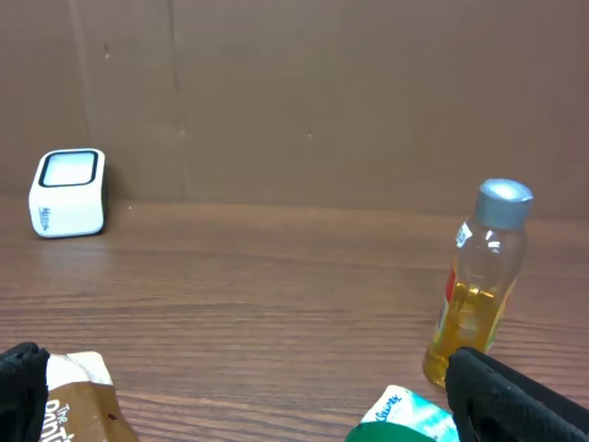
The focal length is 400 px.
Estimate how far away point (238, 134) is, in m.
0.592
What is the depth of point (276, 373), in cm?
32.2
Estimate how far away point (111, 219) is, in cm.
58.0
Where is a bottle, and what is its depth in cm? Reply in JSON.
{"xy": [477, 283], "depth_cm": 27.6}
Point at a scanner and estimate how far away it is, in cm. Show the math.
Location: (68, 194)
Edges: (30, 193), (103, 193)
Apparent size = 103 - 30 = 73 px
True size ≈ 9.2 cm
Distance = focal length · true size / apparent size = 400 · 9.2 / 73 = 50.4 cm
